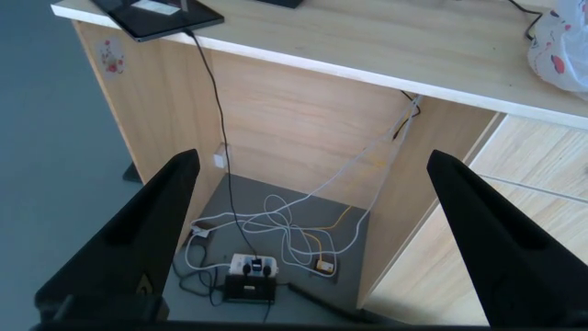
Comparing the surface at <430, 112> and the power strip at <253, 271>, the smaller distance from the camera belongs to the surface at <430, 112>.
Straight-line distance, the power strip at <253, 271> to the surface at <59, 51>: 213cm.
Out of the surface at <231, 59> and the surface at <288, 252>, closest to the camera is the surface at <231, 59>.
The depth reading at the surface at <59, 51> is 209cm.
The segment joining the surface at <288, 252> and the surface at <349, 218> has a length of 32cm.
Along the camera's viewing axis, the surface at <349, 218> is 136cm out.
